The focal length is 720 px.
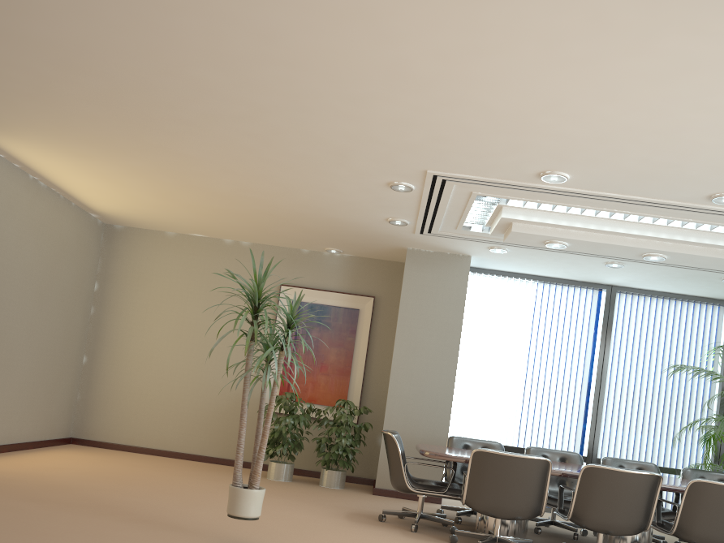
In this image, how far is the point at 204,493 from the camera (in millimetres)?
6811

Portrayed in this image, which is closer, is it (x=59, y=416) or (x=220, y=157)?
(x=220, y=157)

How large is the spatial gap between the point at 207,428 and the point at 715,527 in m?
6.34

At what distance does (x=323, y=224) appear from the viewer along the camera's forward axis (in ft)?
27.3

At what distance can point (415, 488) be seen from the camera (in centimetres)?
627

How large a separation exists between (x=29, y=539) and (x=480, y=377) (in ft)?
20.6

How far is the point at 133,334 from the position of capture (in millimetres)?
9729

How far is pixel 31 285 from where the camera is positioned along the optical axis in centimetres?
814

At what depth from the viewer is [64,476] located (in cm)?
668

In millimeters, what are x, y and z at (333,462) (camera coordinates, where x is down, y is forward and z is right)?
(2299, 8452, -340)

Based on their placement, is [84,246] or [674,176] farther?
[84,246]

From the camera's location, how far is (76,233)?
30.1ft

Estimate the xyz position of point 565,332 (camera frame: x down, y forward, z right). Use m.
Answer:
(0.80, 9.41, 2.69)

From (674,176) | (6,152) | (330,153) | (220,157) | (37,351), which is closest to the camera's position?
(674,176)

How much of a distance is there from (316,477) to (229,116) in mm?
5464

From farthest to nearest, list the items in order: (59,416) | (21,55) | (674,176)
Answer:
(59,416) > (674,176) > (21,55)

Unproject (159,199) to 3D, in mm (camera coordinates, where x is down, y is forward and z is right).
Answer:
(-800, 8231, -2278)

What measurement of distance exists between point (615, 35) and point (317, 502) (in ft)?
17.3

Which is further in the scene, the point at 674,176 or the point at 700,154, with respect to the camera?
the point at 674,176

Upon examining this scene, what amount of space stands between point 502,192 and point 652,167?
136cm

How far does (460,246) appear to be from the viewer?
8.44 m

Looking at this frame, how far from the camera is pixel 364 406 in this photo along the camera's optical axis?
893cm

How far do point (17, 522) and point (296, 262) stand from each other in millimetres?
5726
